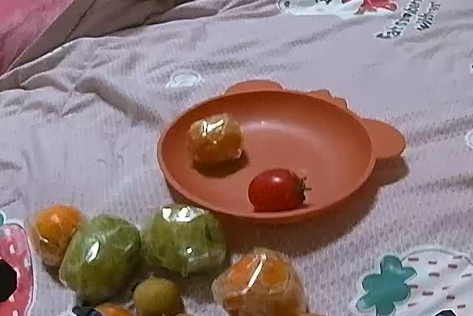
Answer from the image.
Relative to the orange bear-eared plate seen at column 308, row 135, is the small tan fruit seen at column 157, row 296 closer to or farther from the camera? Closer
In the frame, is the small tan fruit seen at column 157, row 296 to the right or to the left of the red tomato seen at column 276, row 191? Left
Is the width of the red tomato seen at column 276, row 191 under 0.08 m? Yes
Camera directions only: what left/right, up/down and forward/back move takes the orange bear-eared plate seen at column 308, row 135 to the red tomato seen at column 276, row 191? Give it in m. Left: 0.026 m, down: 0.044 m and back: 0.066 m
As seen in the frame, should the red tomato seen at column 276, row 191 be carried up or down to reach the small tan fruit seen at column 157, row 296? Down
